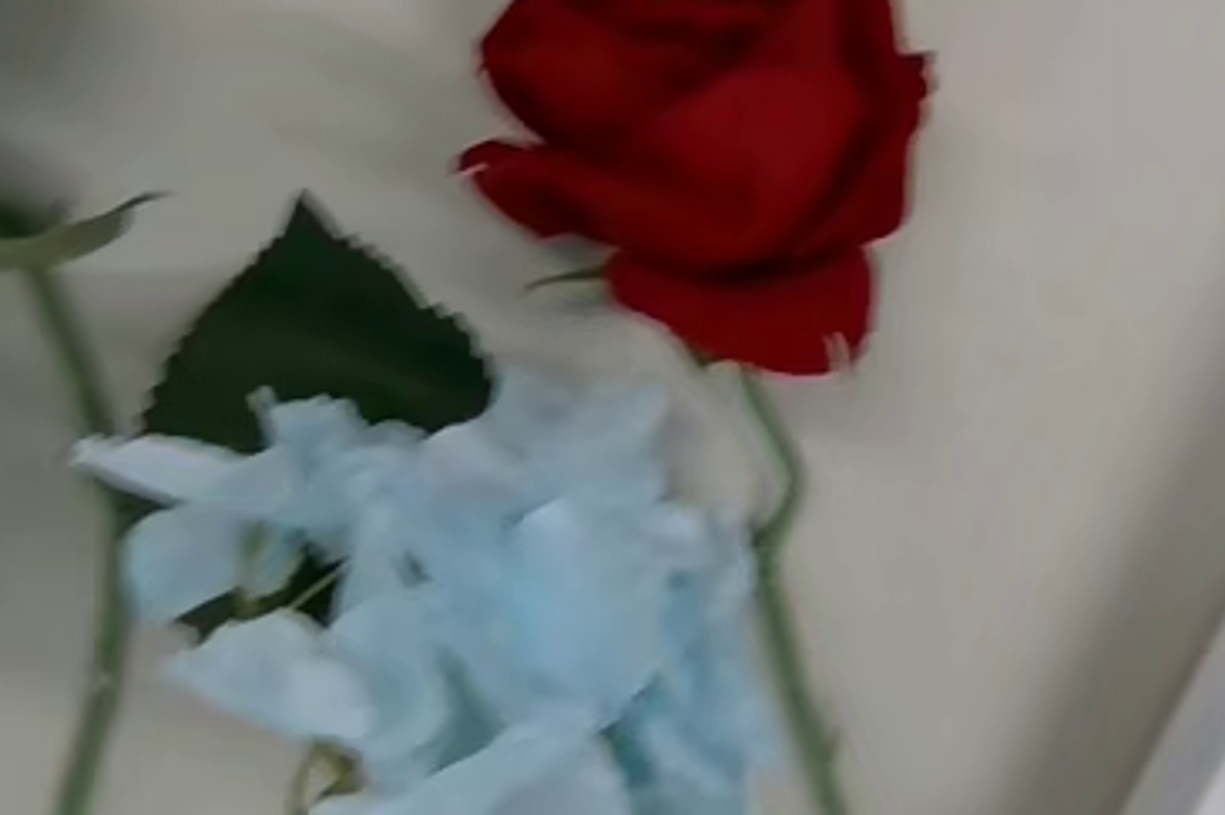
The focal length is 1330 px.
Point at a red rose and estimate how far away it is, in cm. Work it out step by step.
Position in the image: (736, 129)
Edge pixels: (492, 79), (908, 168)
Size in the image = √((908 - 492)² + (168 - 79)²) = 425 px
Actual size ≈ 7.6 cm
Depth = focal length × actual size / size in the image = 1330 × 7.6 / 425 = 23.8 cm
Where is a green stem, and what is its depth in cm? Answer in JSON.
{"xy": [787, 659], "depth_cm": 32.7}
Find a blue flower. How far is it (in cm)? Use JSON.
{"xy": [531, 645], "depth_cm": 24.8}
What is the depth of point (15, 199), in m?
0.286
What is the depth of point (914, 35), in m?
0.272
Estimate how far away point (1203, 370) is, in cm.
29.8
